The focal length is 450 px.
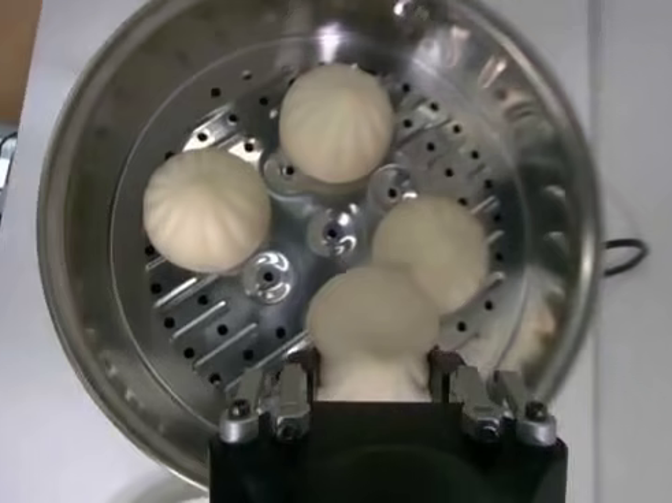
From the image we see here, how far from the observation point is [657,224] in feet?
1.587

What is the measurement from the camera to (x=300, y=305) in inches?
11.81

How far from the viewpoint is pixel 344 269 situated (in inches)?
11.92

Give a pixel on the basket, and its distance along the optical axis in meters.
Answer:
(203, 321), 0.293 meters

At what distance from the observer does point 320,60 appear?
32.3 centimetres

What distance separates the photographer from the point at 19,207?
1.427 feet

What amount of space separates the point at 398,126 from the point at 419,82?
37mm

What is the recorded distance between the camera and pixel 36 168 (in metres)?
0.441

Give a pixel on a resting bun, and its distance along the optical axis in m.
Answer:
[430,252], 0.260 m

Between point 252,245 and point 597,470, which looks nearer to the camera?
point 252,245

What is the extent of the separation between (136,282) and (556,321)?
0.254 meters

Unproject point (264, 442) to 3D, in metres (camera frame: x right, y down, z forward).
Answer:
(-0.023, 0.062, 0.146)

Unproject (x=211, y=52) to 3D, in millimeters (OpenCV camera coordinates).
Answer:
(-83, -133, 303)

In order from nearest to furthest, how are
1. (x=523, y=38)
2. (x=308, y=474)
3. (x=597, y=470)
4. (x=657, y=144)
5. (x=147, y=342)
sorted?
1. (x=308, y=474)
2. (x=523, y=38)
3. (x=147, y=342)
4. (x=597, y=470)
5. (x=657, y=144)

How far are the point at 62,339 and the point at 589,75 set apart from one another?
0.567 meters

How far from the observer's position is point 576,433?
443 mm

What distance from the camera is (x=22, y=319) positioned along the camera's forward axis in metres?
0.418

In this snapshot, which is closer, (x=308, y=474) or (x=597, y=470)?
(x=308, y=474)
